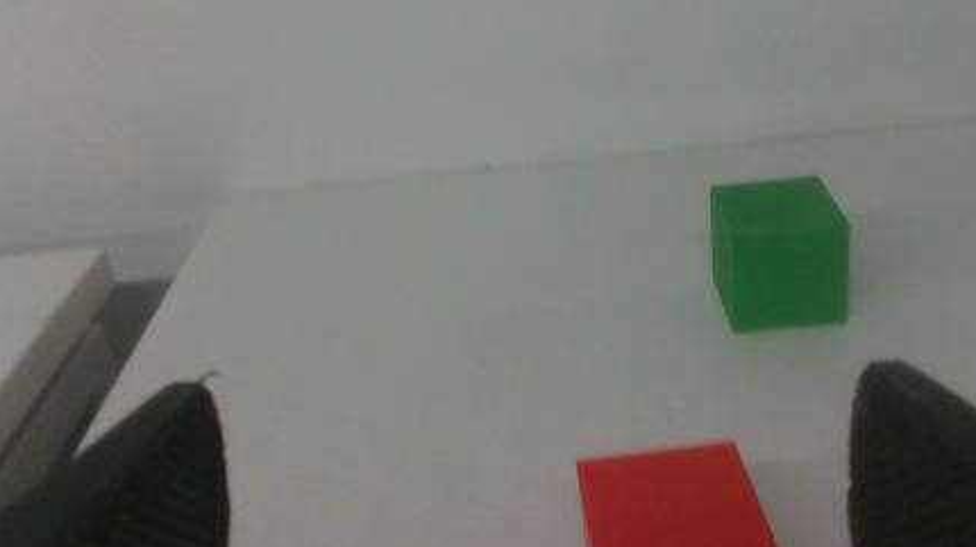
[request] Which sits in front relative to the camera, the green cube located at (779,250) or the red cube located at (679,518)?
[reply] Of the green cube located at (779,250) and the red cube located at (679,518), the lower depth value goes to the red cube.
